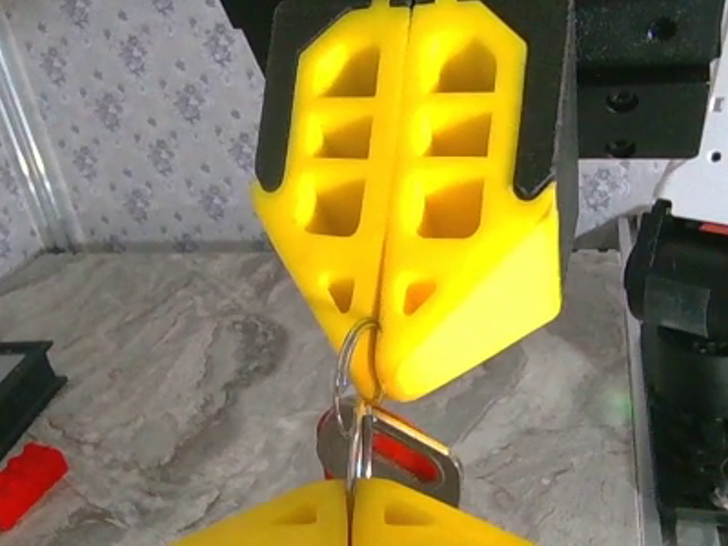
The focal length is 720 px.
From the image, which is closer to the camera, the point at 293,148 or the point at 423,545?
the point at 423,545

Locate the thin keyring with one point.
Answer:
[359, 437]

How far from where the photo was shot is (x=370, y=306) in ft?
0.362

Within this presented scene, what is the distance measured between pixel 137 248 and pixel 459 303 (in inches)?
36.68

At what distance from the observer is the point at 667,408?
475mm

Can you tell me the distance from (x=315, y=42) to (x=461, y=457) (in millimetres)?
409

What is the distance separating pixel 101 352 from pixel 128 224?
32.7cm

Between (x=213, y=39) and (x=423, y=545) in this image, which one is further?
(x=213, y=39)

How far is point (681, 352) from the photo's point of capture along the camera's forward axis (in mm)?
446

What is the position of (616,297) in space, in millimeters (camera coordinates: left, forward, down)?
(-220, 632, 21)

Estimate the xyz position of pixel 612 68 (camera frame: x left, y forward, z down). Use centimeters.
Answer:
(-5.2, 15.0, -4.3)

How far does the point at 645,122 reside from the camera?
15.5cm

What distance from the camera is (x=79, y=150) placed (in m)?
0.922

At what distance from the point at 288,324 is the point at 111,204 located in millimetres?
414

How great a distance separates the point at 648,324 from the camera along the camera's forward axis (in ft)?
1.545

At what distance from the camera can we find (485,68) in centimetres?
11.5

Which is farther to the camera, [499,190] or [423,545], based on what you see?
[499,190]

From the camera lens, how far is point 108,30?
82.7 centimetres
